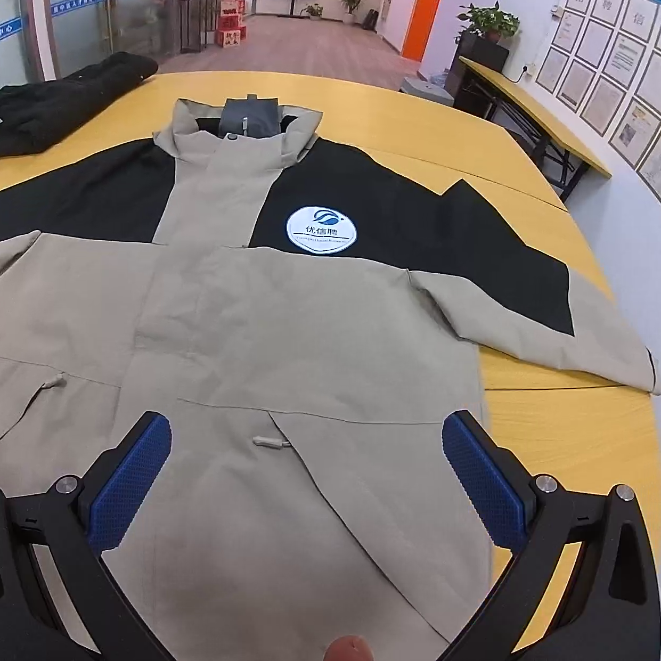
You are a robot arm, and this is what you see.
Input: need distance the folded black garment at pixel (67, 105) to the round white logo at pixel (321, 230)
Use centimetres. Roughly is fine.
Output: 61
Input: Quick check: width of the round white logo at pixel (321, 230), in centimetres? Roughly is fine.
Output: 8
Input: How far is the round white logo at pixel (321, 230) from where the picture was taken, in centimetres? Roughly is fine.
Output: 34
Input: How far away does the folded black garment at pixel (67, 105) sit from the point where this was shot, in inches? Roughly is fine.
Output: 17
